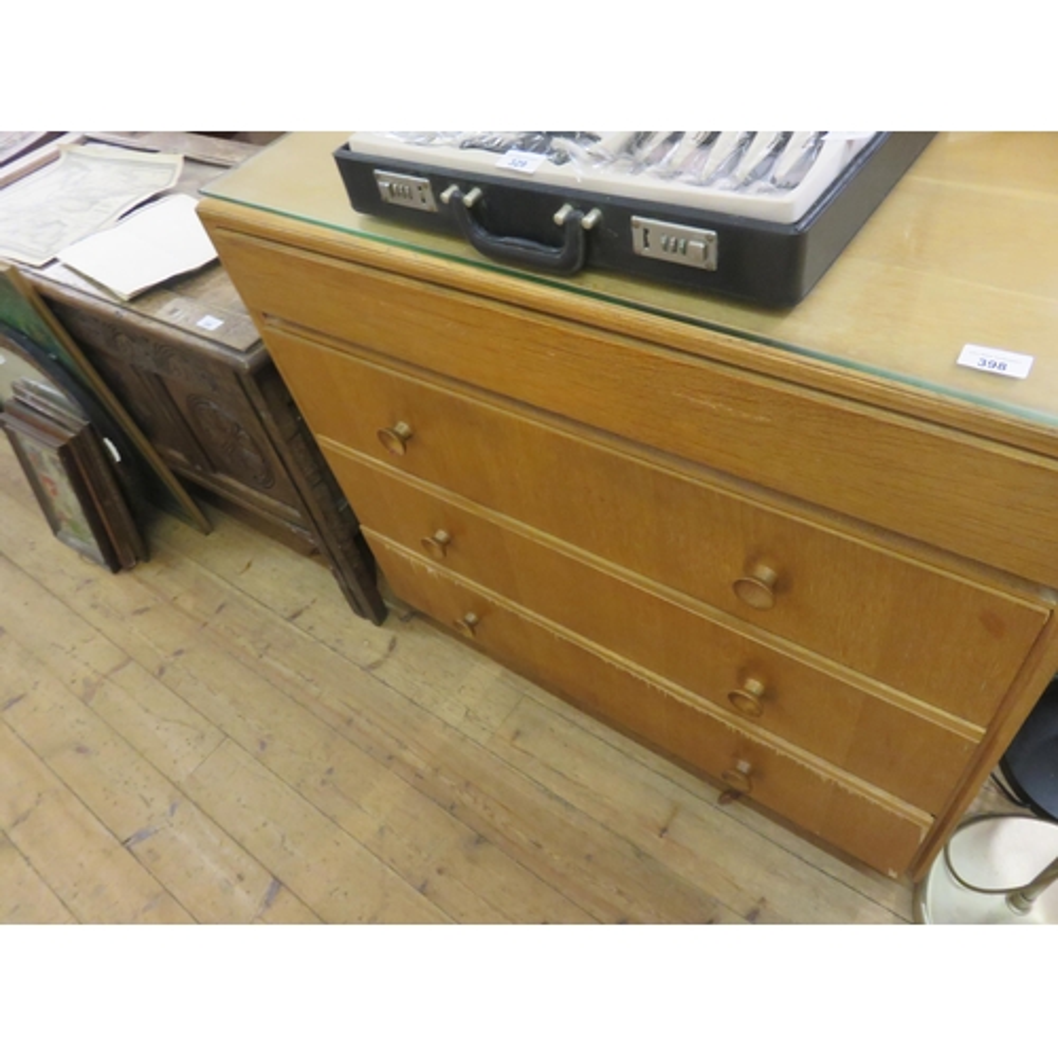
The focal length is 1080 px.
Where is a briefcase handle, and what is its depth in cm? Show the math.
Position in the image: (525, 246)
Edge pixels: (441, 199), (587, 252)
Size in pixels = √((587 - 441)² + (252 - 199)²) = 155 px
True size ≈ 12.9 cm
Depth = focal length · true size / size in pixels = 1080 · 12.9 / 155 = 89.9 cm
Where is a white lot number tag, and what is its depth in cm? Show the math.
Position in the image: (995, 360)
Edge pixels: (959, 354), (1031, 369)
Size in pixels = √((1031 - 959)² + (369 - 354)²) = 74 px
True size ≈ 5.2 cm
Depth = focal length · true size / size in pixels = 1080 · 5.2 / 74 = 75.9 cm
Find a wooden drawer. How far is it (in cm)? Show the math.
Position in the image: (680, 534)
Edge pixels: (267, 337), (1016, 667)
Size in pixels = √((1016 - 267)² + (667 - 337)²) = 818 px
True size ≈ 77.3 cm
Depth = focal length · true size / size in pixels = 1080 · 77.3 / 818 = 102.1 cm
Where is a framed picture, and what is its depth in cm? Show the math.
Position in the image: (87, 462)
Edge pixels: (30, 379), (144, 557)
Size in pixels = √((144 - 30)² + (557 - 379)²) = 211 px
True size ≈ 35.8 cm
Depth = focal length · true size / size in pixels = 1080 · 35.8 / 211 = 183.2 cm
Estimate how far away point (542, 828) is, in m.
1.50
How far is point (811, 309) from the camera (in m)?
0.82
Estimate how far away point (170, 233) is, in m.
1.54
